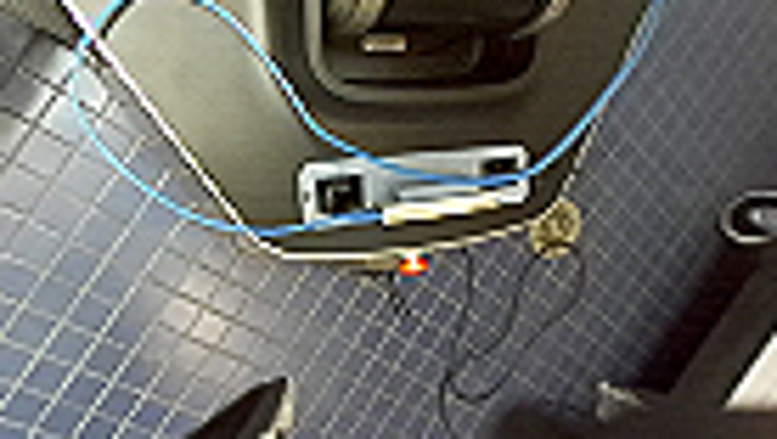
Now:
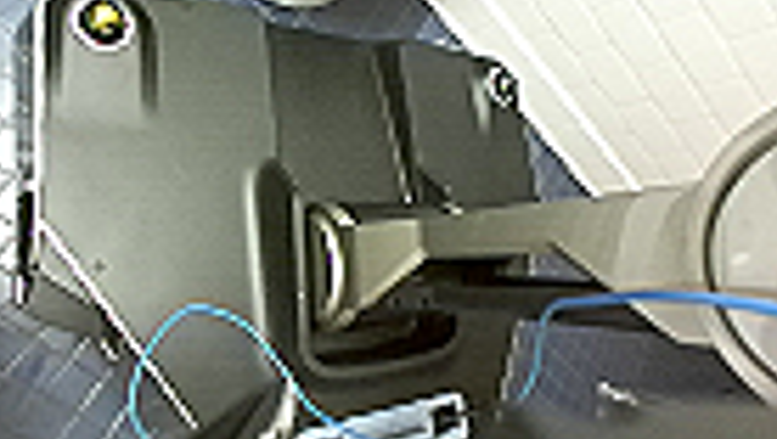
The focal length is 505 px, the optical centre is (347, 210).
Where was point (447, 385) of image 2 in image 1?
[510, 137]
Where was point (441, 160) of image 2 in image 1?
out of view
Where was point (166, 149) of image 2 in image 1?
out of view
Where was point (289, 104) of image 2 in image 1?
out of view
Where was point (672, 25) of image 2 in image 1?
out of view
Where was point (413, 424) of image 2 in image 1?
[455, 174]
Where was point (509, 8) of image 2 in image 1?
out of view
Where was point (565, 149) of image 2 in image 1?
out of view
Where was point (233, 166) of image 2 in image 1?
out of view
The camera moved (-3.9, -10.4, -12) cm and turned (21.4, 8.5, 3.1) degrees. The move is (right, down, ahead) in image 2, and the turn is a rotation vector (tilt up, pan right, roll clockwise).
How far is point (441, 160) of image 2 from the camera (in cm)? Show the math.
In image 1: out of view, so can't triangulate
Depth: about 67.1 cm
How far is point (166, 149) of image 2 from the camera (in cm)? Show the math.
In image 1: out of view, so can't triangulate
Depth: about 48.8 cm
